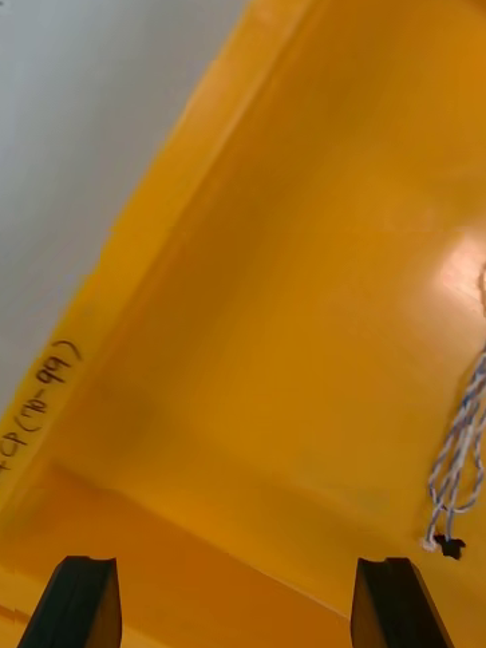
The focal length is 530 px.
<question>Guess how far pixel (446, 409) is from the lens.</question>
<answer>9.8 inches</answer>
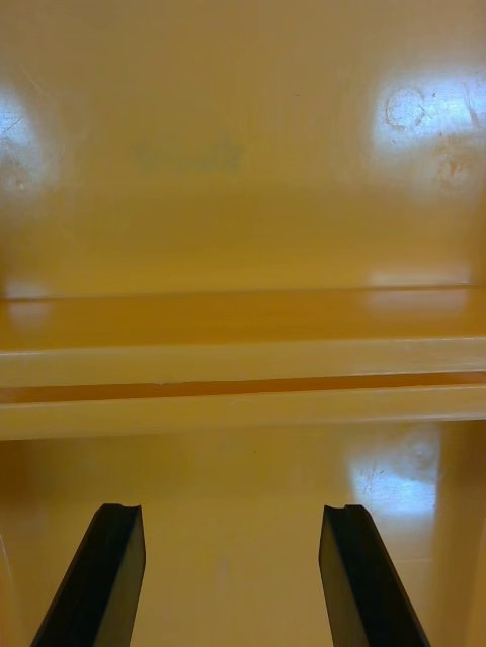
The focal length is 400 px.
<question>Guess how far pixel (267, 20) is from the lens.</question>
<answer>6.7 inches</answer>
